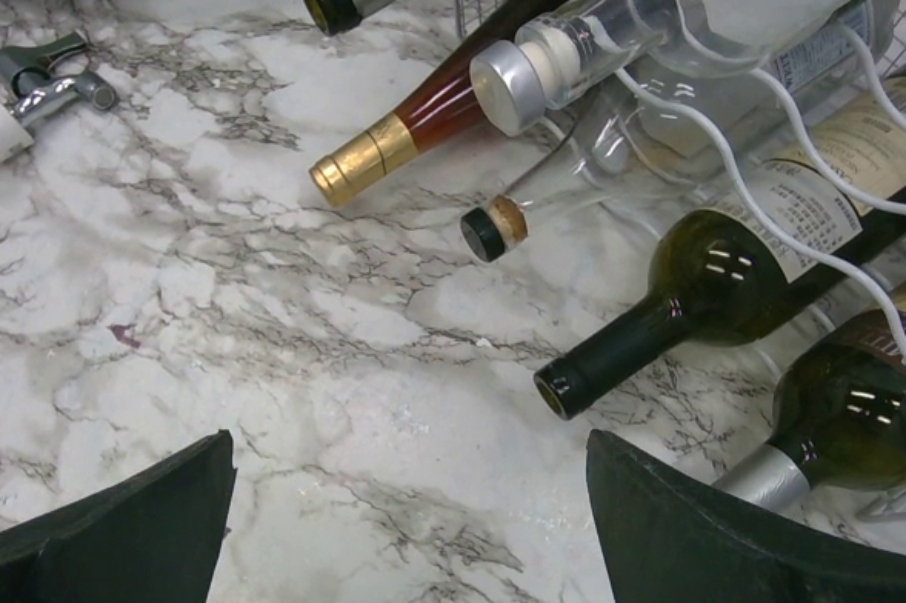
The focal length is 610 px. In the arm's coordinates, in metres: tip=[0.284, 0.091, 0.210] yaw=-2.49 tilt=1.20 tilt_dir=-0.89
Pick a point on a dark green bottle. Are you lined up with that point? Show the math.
Dark green bottle: at (725, 283)
Going straight down, the gripper lands at: (456, 517)
Gap right in the picture ≈ 0.136 m
Gap up in the picture ≈ 0.099 m
Picture right, in the arm's axes = (cos(yaw), sin(yaw)) = (cos(-2.49), sin(-2.49)) = (-0.795, -0.606)
Picture up, in the arm's axes = (-sin(yaw), cos(yaw)) = (0.606, -0.795)
Move = gap right × picture right + gap up × picture up = 0.136 × (-0.795, -0.606) + 0.099 × (0.606, -0.795) = (-0.048, -0.161) m
Goal = tip + move = (0.284, 0.091) + (-0.048, -0.161) = (0.236, -0.070) m
Distance to move = √((-0.048)² + (-0.161)²) = 0.168 m
Lined up (within 0.02 m)? 0.168 ≥ 0.02, so no
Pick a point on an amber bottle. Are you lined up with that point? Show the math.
Amber bottle: at (442, 109)
Going straight down, the gripper lands at: (456, 517)
Gap right in the picture ≈ 0.001 m
Gap up in the picture ≈ 0.228 m
Picture right, in the arm's axes = (cos(yaw), sin(yaw)) = (cos(-2.49), sin(-2.49)) = (-0.795, -0.606)
Picture up, in the arm's axes = (-sin(yaw), cos(yaw)) = (0.606, -0.795)
Move = gap right × picture right + gap up × picture up = 0.001 × (-0.795, -0.606) + 0.228 × (0.606, -0.795) = (0.137, -0.182) m
Goal = tip + move = (0.284, 0.091) + (0.137, -0.182) = (0.421, -0.091) m
Distance to move = √(0.137² + (-0.182)²) = 0.228 m
Lined up (within 0.02 m)? 0.228 ≥ 0.02, so no
